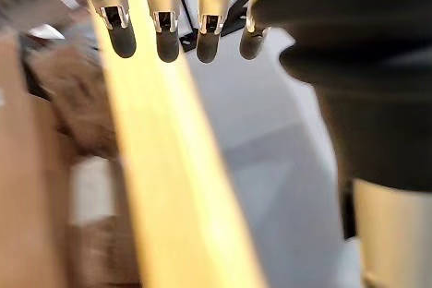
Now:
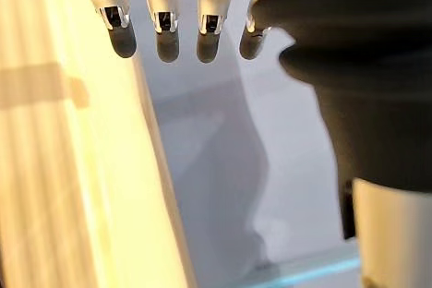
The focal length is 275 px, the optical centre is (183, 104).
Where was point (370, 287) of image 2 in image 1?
on the gripper
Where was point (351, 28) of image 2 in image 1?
on the gripper
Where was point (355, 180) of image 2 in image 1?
on the gripper
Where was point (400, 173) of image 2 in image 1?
on the gripper
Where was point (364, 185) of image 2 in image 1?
on the gripper
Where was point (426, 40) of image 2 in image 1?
on the gripper
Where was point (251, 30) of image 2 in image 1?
on the gripper
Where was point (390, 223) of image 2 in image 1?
on the gripper
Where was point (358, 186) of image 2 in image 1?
on the gripper
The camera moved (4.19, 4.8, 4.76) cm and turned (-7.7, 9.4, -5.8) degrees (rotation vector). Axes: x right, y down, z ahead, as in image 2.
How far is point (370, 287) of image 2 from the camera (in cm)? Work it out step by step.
In image 1: it moves with the camera, so can't triangulate
Depth by eye ≈ 5.7 cm
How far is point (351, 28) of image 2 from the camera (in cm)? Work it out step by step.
In image 1: it moves with the camera, so can't triangulate
Depth by eye ≈ 5.0 cm
